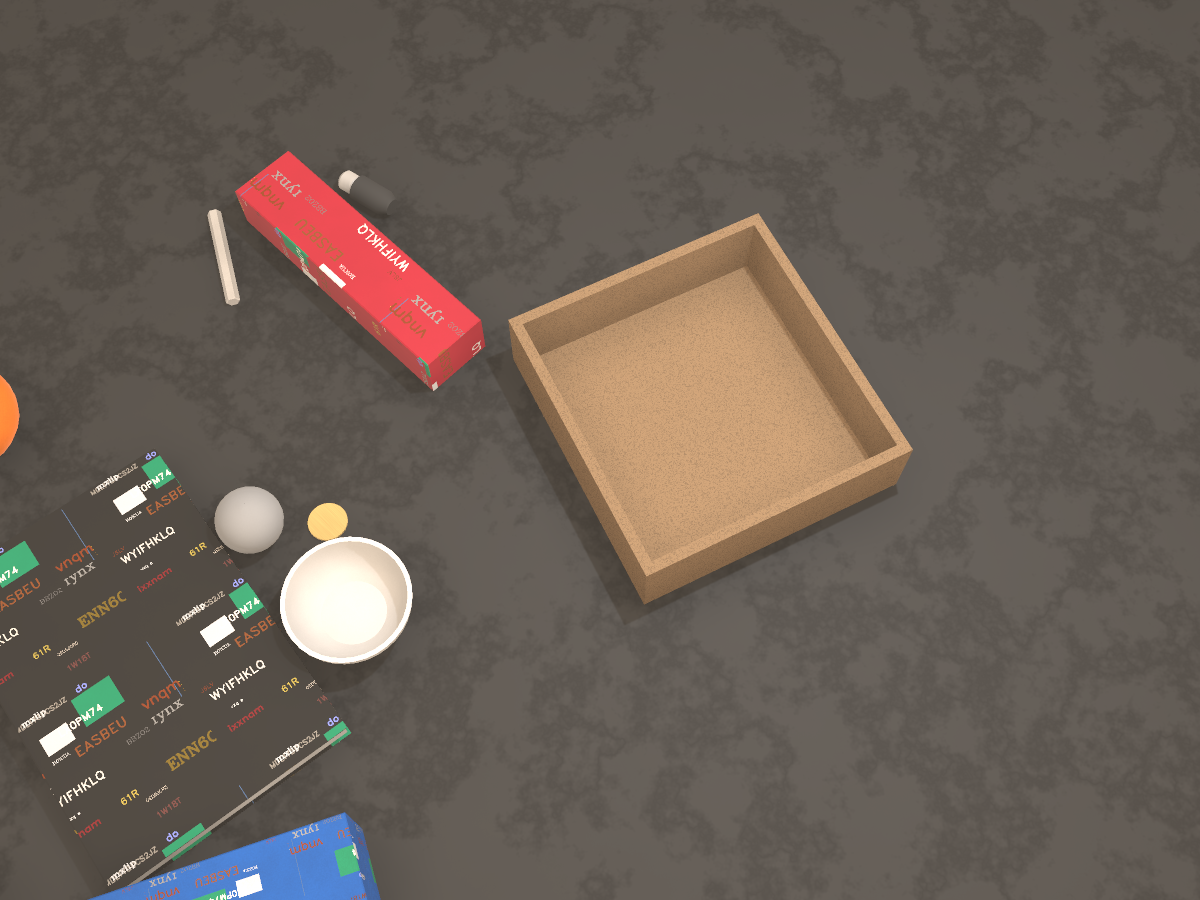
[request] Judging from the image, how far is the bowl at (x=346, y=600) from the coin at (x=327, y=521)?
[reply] Around 2.3 inches.
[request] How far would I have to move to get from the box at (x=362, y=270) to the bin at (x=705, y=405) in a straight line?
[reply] They're about 9.9 inches apart.
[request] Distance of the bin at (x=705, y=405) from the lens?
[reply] Somewhere near 35.8 inches.
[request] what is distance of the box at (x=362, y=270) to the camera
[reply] About 36.0 inches.
